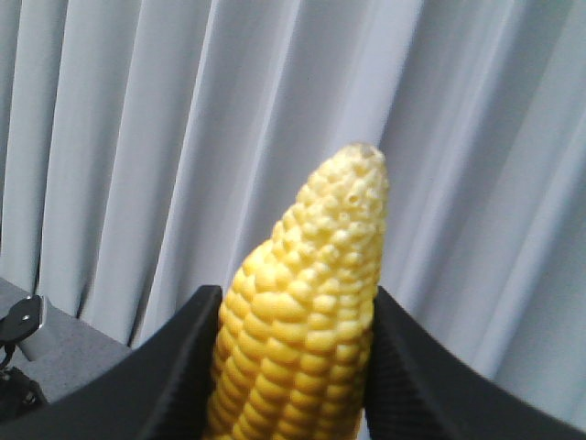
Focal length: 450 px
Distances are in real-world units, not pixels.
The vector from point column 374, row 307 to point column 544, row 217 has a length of 0.53 meters.
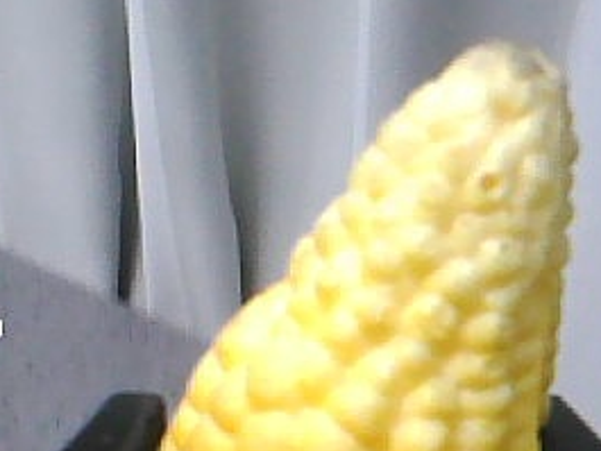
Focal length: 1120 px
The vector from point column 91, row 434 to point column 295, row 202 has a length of 0.48 meters.
